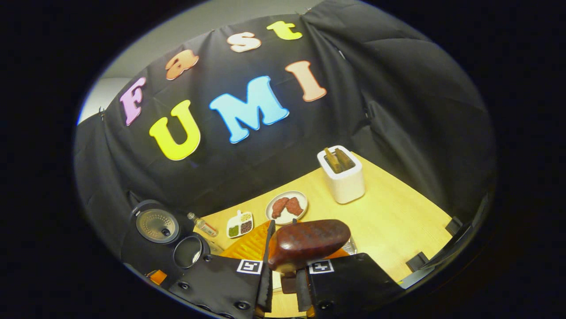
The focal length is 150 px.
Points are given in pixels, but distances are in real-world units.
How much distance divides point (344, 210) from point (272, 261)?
0.524 metres

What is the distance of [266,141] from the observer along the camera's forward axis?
85.4cm

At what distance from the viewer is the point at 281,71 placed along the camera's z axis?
0.723 metres

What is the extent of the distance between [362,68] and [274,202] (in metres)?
1.117

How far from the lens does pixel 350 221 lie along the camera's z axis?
0.436m

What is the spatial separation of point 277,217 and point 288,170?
41.6 cm

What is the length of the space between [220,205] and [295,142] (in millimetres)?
716

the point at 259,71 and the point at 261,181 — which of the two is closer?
the point at 259,71

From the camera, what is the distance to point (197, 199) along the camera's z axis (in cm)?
83.2

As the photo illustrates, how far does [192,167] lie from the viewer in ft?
2.479

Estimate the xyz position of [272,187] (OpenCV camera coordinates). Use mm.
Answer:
(-72, 192, 971)

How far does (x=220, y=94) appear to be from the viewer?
2.207 feet

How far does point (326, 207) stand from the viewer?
0.563m

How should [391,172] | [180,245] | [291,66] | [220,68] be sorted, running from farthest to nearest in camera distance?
[391,172] → [291,66] → [220,68] → [180,245]

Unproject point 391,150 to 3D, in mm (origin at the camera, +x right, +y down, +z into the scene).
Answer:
(741, -98, 755)

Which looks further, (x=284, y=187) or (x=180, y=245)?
(x=284, y=187)

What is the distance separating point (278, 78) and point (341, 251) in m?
0.936

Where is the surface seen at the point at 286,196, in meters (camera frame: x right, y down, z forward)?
(0.018, 0.205, 0.745)

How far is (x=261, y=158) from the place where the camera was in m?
0.878

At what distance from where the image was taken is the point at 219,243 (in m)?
0.567

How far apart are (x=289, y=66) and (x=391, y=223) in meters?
1.056

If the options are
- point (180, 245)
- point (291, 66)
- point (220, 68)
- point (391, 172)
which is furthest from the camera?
point (391, 172)

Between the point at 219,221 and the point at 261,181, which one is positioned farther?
the point at 261,181
